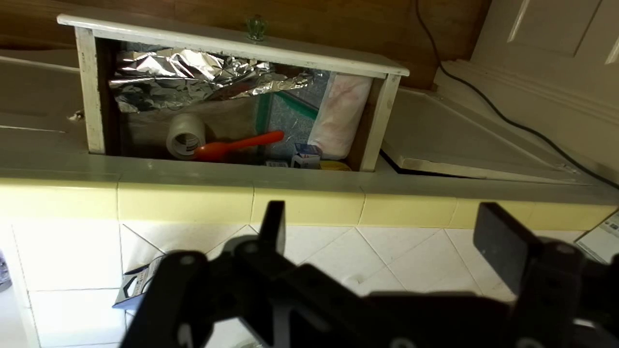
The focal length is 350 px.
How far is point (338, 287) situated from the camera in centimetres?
9.0

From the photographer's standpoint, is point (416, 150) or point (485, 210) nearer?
point (485, 210)

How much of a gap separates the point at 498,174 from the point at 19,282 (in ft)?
2.508

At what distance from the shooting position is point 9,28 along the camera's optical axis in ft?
3.417

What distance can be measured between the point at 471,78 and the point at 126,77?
1147 mm

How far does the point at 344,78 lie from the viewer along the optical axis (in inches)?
21.74

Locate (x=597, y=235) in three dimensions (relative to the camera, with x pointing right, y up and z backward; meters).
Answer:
(0.520, -0.110, -0.648)

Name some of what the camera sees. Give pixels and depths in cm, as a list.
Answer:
- open drawer [90, 91]: 45.9 cm
- pale roll [191, 123]: 54.9 cm

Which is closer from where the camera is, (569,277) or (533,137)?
(569,277)

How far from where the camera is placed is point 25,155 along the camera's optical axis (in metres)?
0.434

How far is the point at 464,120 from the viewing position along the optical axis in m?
1.041

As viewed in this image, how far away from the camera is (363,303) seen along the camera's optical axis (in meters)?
0.083

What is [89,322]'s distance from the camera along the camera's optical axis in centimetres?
49.4

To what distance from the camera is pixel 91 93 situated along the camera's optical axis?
460 mm

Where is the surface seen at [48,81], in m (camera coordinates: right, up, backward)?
(-0.530, 0.188, -0.715)

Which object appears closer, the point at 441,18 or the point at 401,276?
the point at 401,276

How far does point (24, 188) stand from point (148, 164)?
0.135 meters

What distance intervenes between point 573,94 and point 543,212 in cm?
50.3
